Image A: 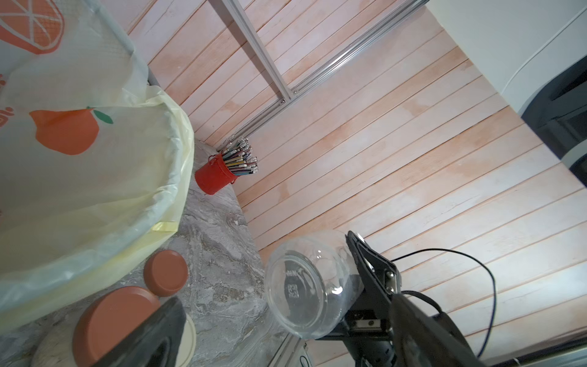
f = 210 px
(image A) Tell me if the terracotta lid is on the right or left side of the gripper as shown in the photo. left
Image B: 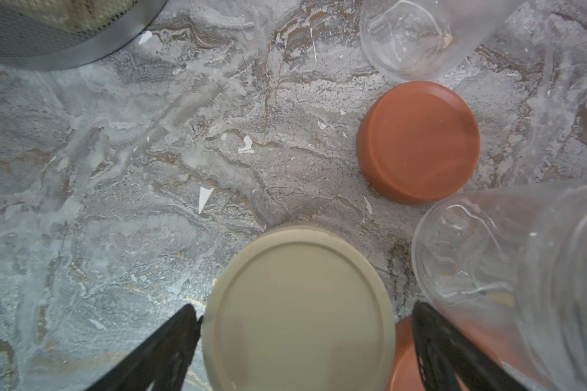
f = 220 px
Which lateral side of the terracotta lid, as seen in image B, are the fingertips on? left
